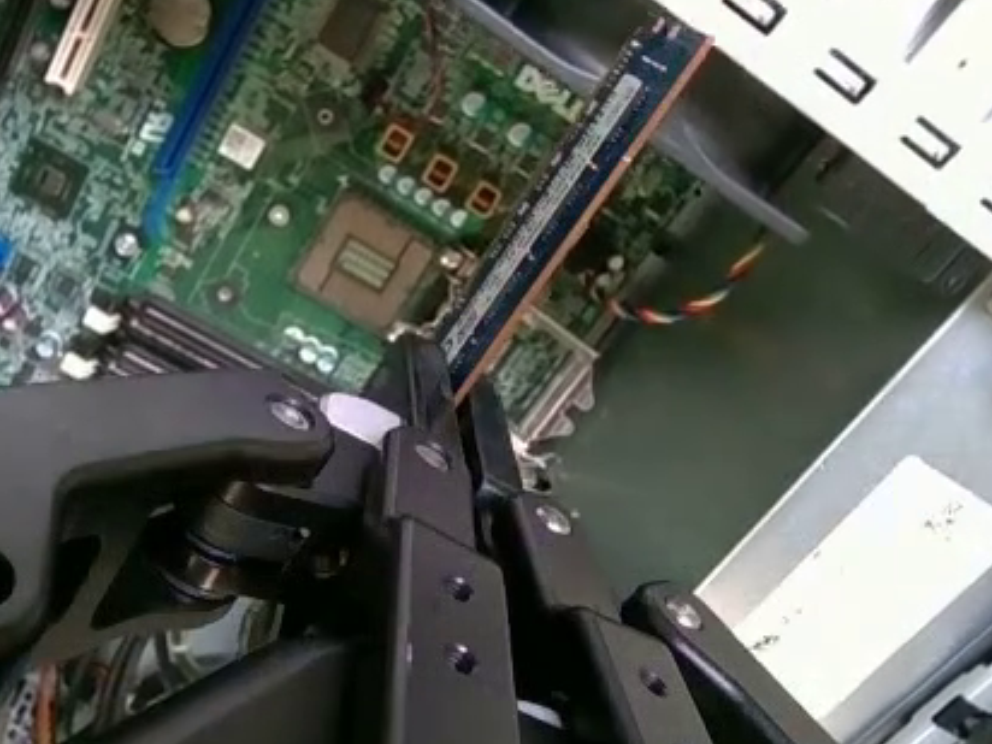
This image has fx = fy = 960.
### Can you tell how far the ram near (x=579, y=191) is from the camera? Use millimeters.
The distance from the camera to the ram near (x=579, y=191) is 134 mm.

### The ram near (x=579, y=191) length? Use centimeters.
At its longest, the ram near (x=579, y=191) measures roughly 5.8 cm.

